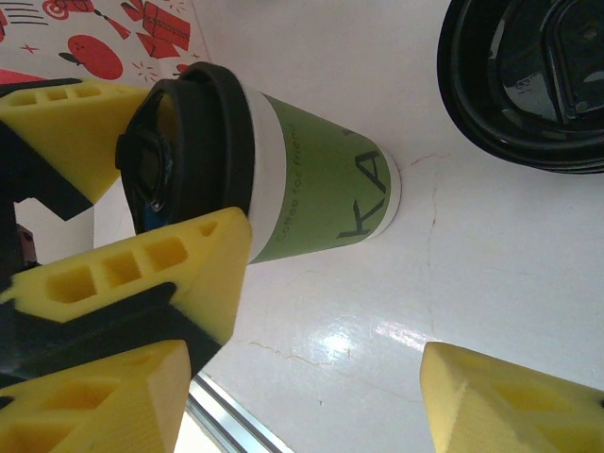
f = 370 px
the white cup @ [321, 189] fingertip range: 79 millimetres
